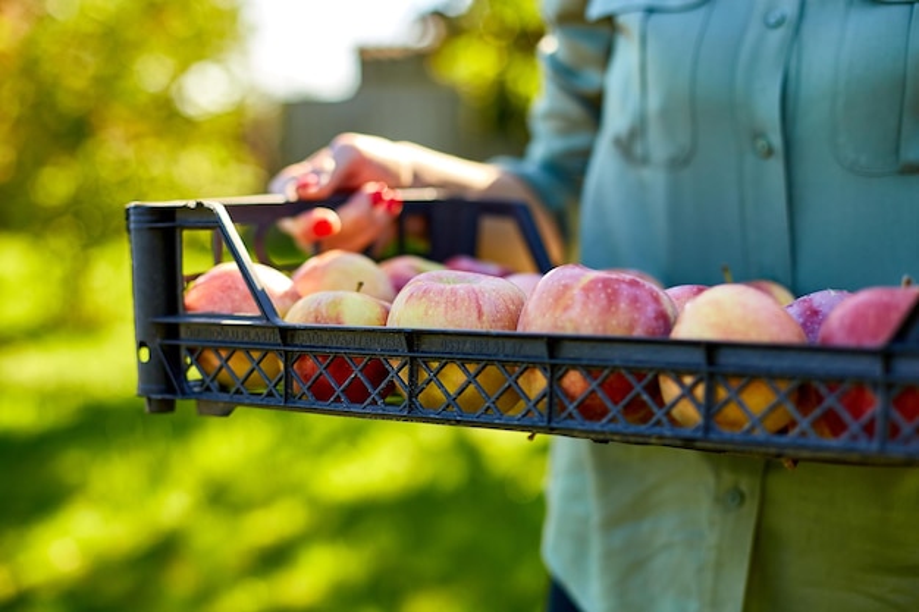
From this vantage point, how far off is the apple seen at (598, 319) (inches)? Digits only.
33.7
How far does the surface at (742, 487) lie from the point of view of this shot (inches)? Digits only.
41.4
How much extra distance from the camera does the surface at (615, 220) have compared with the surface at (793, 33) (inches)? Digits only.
6.6
